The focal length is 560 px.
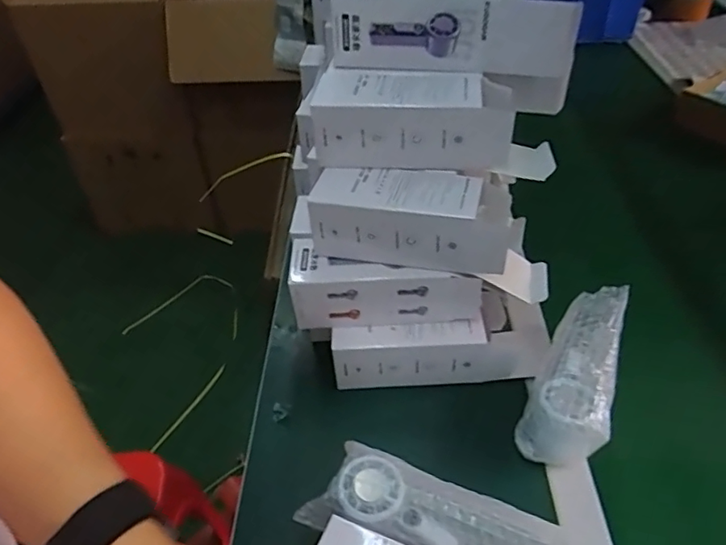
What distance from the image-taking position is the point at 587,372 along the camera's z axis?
0.535 metres

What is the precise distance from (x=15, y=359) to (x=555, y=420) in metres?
0.429

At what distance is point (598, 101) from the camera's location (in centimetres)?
115.6

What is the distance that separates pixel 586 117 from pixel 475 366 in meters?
0.841

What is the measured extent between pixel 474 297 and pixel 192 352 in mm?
1504

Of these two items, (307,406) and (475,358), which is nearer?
(475,358)

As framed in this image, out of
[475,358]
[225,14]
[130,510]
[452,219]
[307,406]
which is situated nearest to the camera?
[130,510]

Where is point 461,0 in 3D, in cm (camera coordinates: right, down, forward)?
(9.3, -25.8, 52.8)

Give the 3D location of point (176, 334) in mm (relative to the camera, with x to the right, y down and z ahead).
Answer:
(-638, 211, 1903)

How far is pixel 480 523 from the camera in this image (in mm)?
426

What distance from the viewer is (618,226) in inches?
42.46

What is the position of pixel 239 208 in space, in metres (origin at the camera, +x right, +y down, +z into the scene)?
(-0.413, -0.215, 1.869)

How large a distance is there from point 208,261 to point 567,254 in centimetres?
120.2

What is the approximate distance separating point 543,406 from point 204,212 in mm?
1592

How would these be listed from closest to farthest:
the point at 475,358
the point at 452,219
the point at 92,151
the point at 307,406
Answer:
the point at 452,219 < the point at 475,358 < the point at 307,406 < the point at 92,151

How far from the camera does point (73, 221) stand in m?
1.921

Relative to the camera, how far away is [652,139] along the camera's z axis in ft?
3.237

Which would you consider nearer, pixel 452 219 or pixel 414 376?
pixel 452 219

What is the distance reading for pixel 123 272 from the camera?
1.928 metres

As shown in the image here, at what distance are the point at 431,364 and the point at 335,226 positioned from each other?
0.181m

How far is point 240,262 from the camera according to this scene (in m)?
1.862

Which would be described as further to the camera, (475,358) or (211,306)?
(211,306)

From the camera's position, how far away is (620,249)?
1101 millimetres
